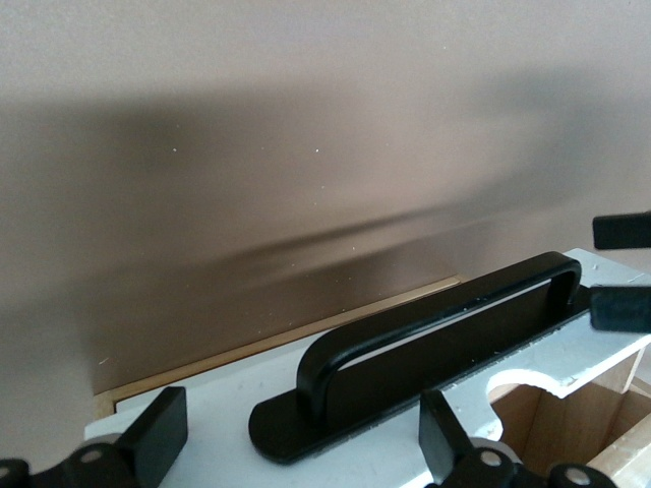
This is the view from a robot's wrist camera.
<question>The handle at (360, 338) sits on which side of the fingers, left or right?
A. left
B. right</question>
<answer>B. right</answer>
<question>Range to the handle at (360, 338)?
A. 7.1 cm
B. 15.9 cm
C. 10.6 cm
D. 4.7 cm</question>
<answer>B. 15.9 cm</answer>
